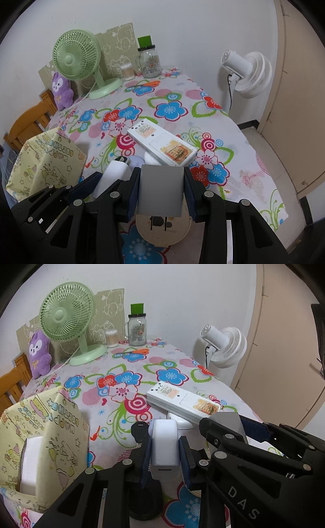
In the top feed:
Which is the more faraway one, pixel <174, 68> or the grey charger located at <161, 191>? Pixel <174, 68> is farther.
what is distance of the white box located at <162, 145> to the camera About 0.178m from the camera.
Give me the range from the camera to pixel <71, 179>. Looks like 0.181m.
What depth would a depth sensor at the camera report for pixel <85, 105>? Its depth is about 0.440m.
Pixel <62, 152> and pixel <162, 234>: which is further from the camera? The more distant is pixel <62, 152>.
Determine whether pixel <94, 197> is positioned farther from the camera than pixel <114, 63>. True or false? false
